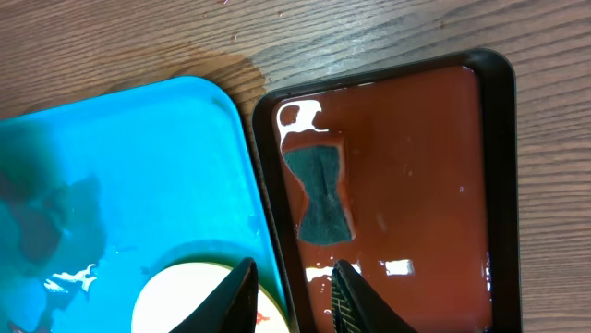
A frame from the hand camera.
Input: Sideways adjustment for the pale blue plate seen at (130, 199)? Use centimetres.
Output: I'd say 17.5 centimeters to the left.
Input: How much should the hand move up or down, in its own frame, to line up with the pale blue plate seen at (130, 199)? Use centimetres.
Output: It's 9.4 centimeters down.
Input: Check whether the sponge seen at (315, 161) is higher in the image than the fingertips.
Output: Yes.
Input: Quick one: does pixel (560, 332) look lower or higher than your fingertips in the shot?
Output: Pixel (560, 332) is lower in the shot.
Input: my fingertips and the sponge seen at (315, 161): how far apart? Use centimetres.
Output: It's 15.4 centimeters.
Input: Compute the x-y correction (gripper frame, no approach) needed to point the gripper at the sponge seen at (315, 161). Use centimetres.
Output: Move the gripper 1.7 centimeters to the right and 2.7 centimeters down.
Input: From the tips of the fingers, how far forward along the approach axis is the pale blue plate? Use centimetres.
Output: Still 20.1 centimeters.
